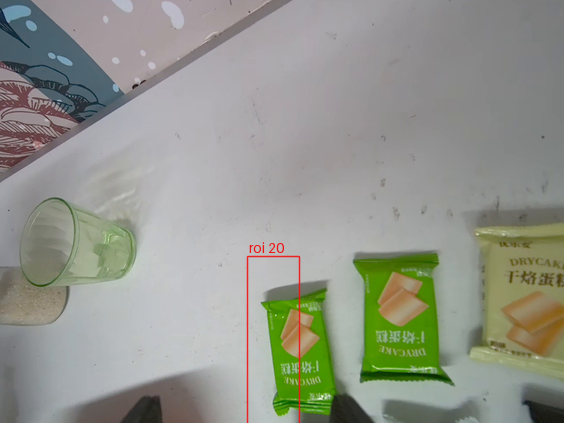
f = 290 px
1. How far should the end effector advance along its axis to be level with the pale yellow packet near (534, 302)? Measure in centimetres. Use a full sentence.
The pale yellow packet near (534, 302) lies ahead of the gripper tips, along the gripper axis, by 8cm.
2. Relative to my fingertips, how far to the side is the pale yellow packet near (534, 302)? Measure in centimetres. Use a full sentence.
The lateral shift required before the jaws line up with the pale yellow packet near (534, 302) is 17cm to the right.
